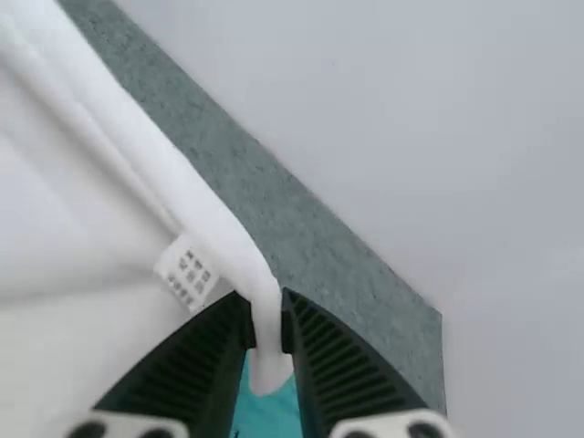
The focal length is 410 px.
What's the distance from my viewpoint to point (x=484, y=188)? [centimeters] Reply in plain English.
From where the picture was taken, point (x=484, y=188) is about 53.7 cm away.
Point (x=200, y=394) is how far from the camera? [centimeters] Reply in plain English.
From the viewpoint of this photo, point (x=200, y=394) is 8.5 cm away.
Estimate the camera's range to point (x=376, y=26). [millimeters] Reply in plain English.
Point (x=376, y=26) sits 434 mm from the camera.
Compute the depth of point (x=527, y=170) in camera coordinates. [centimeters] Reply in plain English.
Seen from the camera, point (x=527, y=170) lies at a depth of 50.6 cm.
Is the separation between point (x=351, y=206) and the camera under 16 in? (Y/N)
N
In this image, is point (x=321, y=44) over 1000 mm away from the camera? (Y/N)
N
